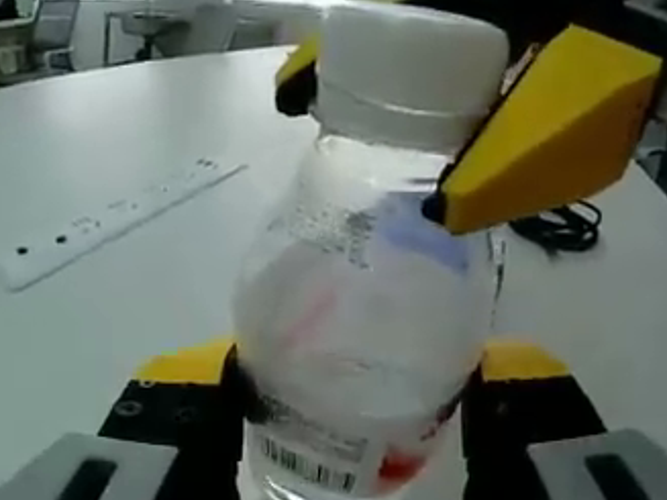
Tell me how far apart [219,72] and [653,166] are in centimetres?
193.6

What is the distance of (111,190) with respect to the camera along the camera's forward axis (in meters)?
0.357

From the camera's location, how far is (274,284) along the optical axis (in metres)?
0.082

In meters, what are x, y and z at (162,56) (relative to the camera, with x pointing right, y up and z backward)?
(-1.234, 1.302, -2.622)

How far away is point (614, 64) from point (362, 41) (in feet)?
0.155

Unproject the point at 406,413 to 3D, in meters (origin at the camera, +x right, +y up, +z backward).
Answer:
(0.015, -0.035, -0.084)

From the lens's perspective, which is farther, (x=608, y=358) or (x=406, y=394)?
(x=608, y=358)

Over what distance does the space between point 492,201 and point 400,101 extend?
0.068ft

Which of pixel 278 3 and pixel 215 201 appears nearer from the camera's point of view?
pixel 215 201

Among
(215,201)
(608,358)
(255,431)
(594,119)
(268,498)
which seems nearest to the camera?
(594,119)

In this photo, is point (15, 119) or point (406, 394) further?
point (15, 119)

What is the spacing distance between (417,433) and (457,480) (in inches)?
4.36

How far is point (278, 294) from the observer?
0.268 ft

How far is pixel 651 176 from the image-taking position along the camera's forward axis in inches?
63.49

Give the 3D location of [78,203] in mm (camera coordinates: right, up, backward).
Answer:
(-223, 30, -327)

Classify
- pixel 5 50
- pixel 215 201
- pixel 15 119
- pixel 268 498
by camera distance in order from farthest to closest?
1. pixel 5 50
2. pixel 15 119
3. pixel 215 201
4. pixel 268 498

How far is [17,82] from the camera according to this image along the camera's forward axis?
2083mm

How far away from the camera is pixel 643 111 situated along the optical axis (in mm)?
65

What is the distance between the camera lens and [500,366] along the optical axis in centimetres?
9.7

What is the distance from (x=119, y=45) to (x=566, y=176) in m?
3.339

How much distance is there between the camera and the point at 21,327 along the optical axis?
20.0 cm

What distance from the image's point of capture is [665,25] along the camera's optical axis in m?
0.066

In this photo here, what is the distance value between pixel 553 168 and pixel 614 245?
41.2 cm
